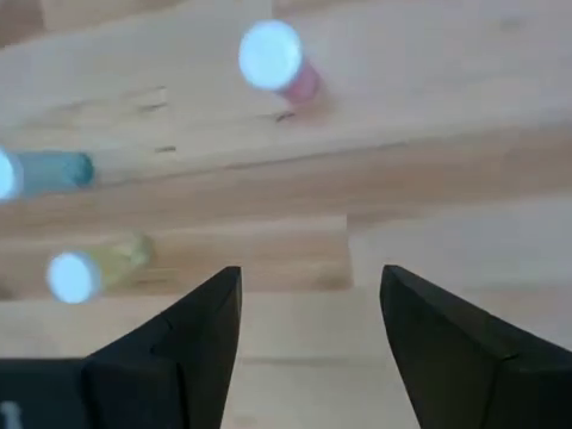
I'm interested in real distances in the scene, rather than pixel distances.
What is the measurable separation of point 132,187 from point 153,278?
0.061m

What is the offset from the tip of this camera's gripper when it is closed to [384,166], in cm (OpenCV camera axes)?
(4.5, -4.6, 10.3)

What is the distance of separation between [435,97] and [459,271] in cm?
9.4

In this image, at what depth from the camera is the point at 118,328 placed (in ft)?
0.870

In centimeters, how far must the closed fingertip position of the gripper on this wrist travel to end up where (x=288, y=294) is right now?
12.9

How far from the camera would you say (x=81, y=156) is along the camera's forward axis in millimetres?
244

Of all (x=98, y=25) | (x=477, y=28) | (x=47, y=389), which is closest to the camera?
(x=47, y=389)

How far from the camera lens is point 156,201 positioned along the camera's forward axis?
24.5cm

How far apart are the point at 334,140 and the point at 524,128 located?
9.5 cm

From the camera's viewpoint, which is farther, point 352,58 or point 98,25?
point 98,25

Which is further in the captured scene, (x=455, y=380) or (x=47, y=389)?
(x=455, y=380)

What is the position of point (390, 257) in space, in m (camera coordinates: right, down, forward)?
(0.059, 0.024, 0.219)

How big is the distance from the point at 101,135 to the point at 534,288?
0.883 ft

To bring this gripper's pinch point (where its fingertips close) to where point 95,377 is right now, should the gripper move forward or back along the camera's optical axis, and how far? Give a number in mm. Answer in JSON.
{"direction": "back", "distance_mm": 73}

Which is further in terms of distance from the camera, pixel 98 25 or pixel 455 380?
pixel 98 25

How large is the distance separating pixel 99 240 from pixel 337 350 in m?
0.172

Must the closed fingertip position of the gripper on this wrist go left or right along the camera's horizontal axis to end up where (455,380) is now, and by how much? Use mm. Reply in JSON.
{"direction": "right", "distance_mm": 22}

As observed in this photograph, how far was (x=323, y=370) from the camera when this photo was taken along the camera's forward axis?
0.777ft

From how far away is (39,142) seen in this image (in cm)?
25.7

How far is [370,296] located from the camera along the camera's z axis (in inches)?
8.83

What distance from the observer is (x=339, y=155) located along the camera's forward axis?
21.6 cm

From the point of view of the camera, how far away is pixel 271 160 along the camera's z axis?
8.85 inches

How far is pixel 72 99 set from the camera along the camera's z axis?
247 millimetres

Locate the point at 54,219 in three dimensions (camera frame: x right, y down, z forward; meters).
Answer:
(-0.161, 0.004, 0.264)

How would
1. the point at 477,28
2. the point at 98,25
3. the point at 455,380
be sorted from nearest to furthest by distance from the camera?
the point at 455,380
the point at 477,28
the point at 98,25

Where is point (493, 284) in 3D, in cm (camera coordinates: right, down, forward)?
(11.2, 3.8, 21.0)

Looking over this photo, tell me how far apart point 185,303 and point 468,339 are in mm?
54
